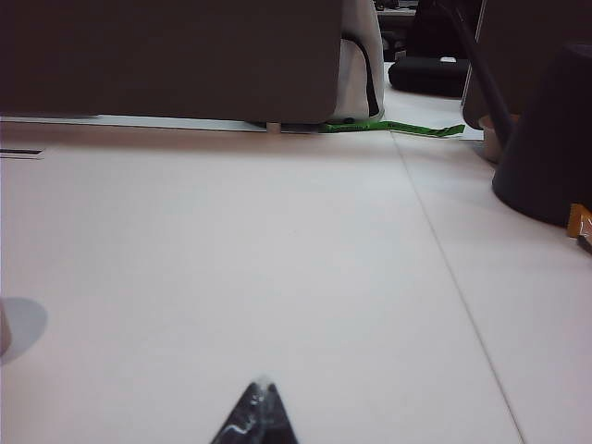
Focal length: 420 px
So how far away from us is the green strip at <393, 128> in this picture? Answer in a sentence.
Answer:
From the lens, the green strip at <393, 128> is about 28.9 inches away.
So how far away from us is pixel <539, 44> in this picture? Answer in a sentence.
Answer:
From the lens, pixel <539, 44> is about 23.7 inches away.
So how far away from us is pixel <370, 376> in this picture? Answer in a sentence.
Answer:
From the lens, pixel <370, 376> is about 11.0 inches away.
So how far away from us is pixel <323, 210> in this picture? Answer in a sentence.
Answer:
From the lens, pixel <323, 210> is about 18.7 inches away.
